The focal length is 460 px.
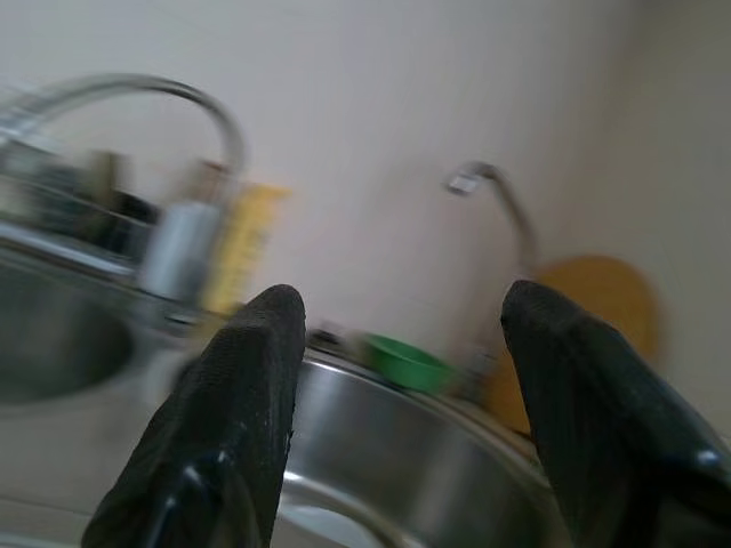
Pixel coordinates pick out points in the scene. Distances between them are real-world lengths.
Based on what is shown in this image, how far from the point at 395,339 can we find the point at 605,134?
0.542m

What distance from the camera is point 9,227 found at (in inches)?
20.63

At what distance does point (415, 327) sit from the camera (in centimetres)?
78.5

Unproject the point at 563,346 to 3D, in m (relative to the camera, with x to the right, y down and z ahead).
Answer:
(0.031, 0.012, 0.072)

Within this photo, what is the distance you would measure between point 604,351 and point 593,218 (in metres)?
0.866

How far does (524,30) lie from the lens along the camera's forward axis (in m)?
0.818

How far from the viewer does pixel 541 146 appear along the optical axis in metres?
0.829

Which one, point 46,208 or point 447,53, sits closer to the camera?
point 46,208

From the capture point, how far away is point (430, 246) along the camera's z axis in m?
0.781

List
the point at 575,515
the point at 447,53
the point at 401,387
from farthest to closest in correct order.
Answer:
the point at 447,53 → the point at 401,387 → the point at 575,515

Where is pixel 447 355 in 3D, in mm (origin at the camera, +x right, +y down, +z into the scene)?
(141, 153, 806)

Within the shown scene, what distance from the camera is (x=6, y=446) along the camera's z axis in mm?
206

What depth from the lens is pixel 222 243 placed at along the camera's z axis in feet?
1.870

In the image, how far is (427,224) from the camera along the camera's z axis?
0.776 metres

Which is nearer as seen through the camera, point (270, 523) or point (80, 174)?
point (270, 523)

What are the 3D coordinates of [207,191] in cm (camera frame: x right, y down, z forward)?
(-21.6, -10.4, 62.6)

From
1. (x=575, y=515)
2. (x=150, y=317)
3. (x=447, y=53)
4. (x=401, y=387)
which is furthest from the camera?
(x=447, y=53)

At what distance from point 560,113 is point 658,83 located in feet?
0.629

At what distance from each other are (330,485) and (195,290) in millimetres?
290

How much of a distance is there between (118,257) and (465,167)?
554 mm

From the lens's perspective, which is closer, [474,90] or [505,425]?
[505,425]

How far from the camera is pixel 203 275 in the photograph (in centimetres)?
56.9

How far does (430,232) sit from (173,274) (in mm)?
409
